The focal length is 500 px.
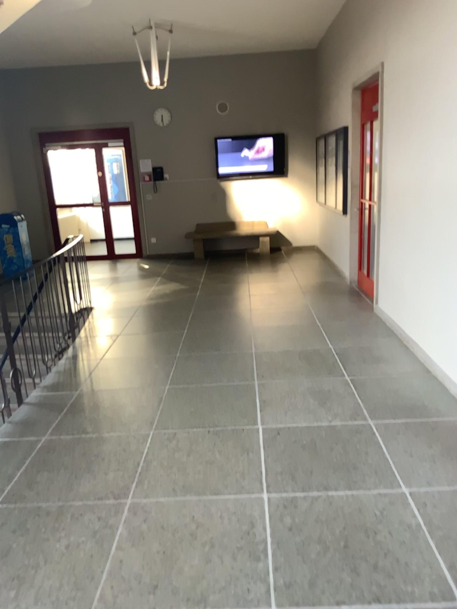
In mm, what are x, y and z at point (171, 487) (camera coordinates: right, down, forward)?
(-303, 967, 2629)

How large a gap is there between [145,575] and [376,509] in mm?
1091

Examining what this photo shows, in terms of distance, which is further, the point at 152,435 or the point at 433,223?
the point at 433,223

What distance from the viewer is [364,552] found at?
2125mm

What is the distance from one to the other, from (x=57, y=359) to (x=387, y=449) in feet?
9.40

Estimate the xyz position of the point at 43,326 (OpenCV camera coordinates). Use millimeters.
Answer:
(-1790, 223, 4828)

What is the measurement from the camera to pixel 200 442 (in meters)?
3.04

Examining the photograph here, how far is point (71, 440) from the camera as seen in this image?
3.16 metres

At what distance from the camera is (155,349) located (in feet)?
15.2

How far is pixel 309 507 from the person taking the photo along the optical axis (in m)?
2.42

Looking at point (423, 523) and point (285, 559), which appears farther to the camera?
point (423, 523)

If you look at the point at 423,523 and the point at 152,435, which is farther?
the point at 152,435

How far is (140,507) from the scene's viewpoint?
2.49 m

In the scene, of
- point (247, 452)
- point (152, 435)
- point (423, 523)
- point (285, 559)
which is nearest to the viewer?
point (285, 559)

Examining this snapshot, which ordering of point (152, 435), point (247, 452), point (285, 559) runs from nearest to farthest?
point (285, 559) < point (247, 452) < point (152, 435)

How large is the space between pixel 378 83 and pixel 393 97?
0.47 metres

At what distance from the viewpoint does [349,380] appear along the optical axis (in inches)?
148

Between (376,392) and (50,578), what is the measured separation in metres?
2.35

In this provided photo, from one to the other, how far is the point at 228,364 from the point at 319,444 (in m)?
1.43

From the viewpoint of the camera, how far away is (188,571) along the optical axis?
2.08 meters

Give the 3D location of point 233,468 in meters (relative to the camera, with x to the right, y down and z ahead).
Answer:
(0.02, 0.91, 2.76)

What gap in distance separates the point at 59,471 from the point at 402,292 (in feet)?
10.3

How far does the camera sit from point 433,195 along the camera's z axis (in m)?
3.68
